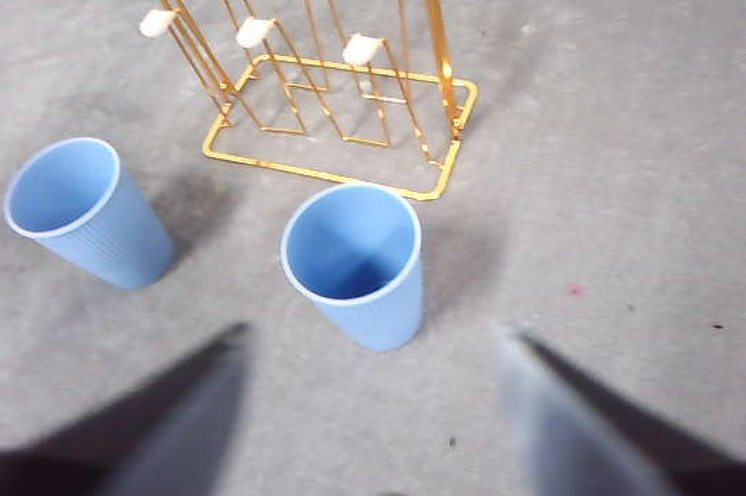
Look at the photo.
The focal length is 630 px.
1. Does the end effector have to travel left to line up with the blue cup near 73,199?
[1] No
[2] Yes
2
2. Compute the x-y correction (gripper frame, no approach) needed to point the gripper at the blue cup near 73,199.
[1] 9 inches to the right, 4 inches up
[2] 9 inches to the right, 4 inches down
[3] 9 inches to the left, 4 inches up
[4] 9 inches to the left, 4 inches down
4
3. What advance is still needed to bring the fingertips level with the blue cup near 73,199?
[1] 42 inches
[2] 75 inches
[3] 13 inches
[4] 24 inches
3
